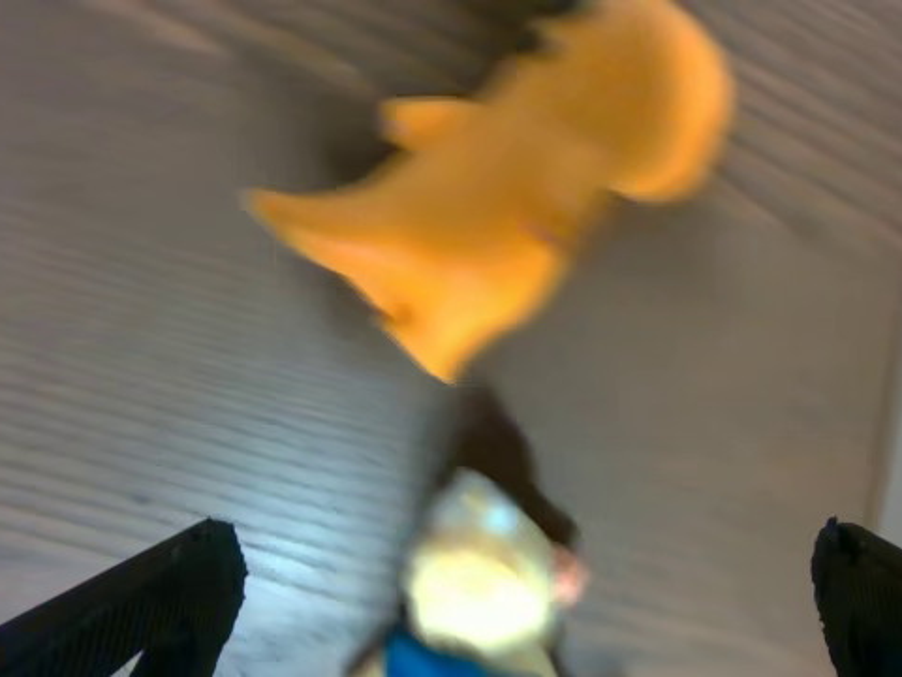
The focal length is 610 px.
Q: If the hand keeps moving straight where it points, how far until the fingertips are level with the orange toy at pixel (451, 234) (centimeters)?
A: Roughly 9.1 centimeters ahead of the tips.
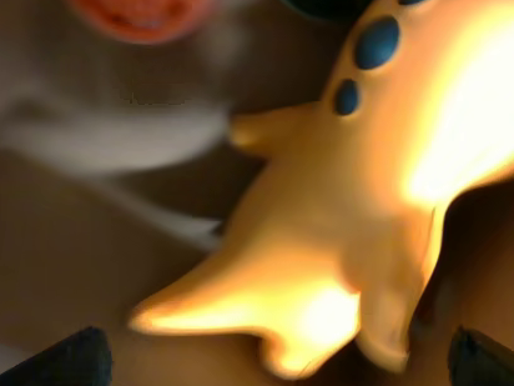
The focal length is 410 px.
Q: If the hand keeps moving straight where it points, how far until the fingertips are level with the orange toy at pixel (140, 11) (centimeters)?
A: Roughly 7.4 centimeters ahead of the tips.
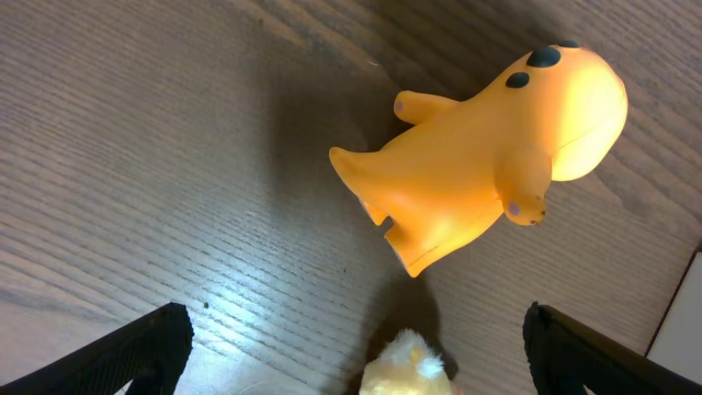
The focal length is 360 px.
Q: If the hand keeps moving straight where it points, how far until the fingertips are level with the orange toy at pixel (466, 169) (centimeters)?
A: Roughly 7.1 centimeters ahead of the tips.
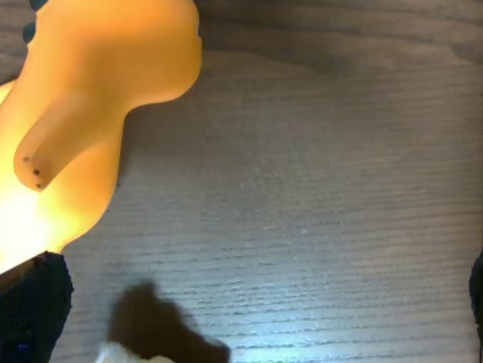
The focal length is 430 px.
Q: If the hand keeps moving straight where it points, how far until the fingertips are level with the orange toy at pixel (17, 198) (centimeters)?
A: Roughly 5.7 centimeters ahead of the tips.
